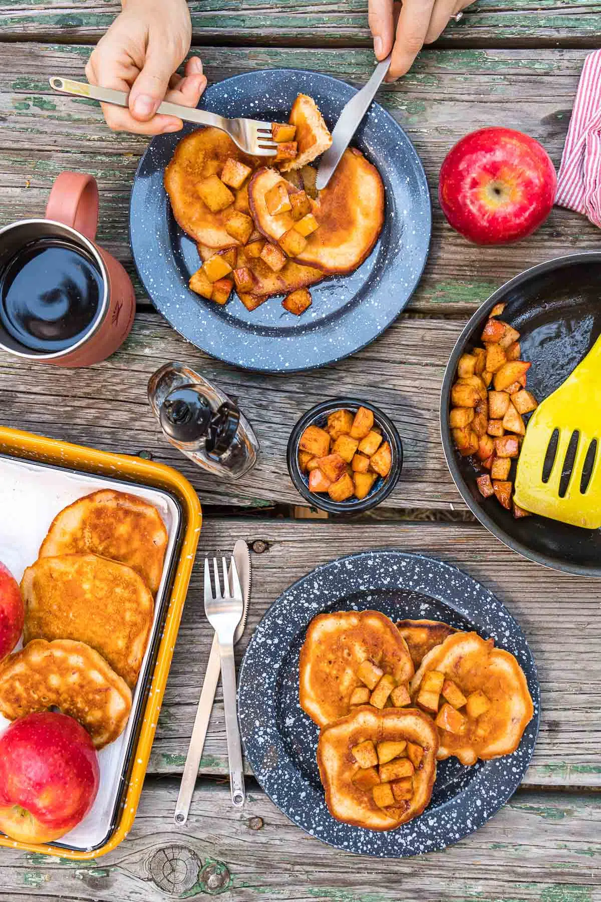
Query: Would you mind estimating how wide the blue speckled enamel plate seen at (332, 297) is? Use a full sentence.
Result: The real-world width of the blue speckled enamel plate seen at (332, 297) is close to 22.9 centimetres.
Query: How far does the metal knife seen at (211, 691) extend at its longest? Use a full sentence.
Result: Taking its longest dimension, the metal knife seen at (211, 691) measures about 22.6 centimetres.
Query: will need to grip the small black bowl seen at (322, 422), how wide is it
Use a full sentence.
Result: The real-world width of the small black bowl seen at (322, 422) is close to 9.0 centimetres.
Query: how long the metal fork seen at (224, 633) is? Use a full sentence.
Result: The estimated length of the metal fork seen at (224, 633) is 19.5 centimetres.
